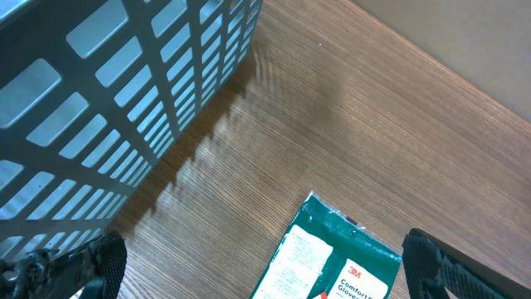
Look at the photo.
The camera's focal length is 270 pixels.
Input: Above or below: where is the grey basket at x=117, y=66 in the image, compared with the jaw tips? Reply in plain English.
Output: In the image, the grey basket at x=117, y=66 is above the jaw tips.
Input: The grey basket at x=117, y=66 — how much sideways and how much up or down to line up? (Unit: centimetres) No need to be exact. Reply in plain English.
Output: About 7 cm left and 5 cm up.
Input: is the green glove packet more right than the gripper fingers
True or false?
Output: true
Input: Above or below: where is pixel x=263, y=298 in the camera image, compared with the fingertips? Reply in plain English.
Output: Pixel x=263, y=298 appears below the fingertips in the camera image.
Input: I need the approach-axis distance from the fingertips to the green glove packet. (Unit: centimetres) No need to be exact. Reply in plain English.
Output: About 14 cm, forward only.
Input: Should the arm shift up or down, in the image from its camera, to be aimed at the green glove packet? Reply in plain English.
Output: Needs to go down.
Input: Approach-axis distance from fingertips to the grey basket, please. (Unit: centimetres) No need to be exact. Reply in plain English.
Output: 6 cm forward.
